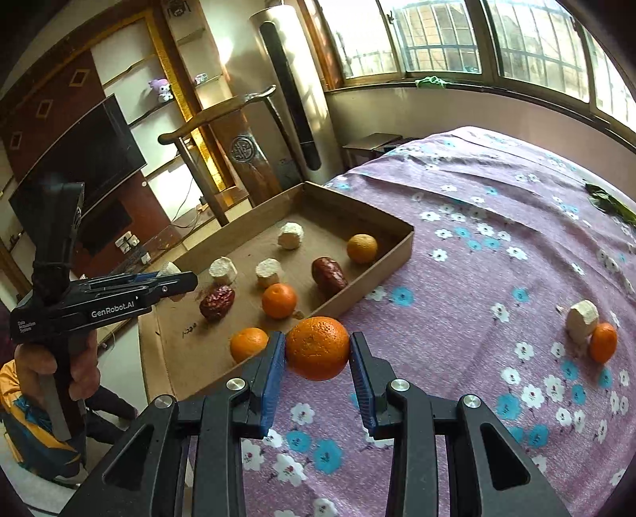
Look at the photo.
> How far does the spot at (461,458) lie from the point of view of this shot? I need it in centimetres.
The depth is 4.6cm.
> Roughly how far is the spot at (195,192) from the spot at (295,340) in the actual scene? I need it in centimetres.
They're about 211.8cm apart.
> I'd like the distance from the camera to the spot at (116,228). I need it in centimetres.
It's roughly 149.6cm from the lens.
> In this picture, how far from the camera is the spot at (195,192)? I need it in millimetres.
The spot at (195,192) sits about 1825mm away.
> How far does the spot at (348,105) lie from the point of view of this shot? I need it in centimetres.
The depth is 158.7cm.
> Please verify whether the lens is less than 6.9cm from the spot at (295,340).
No
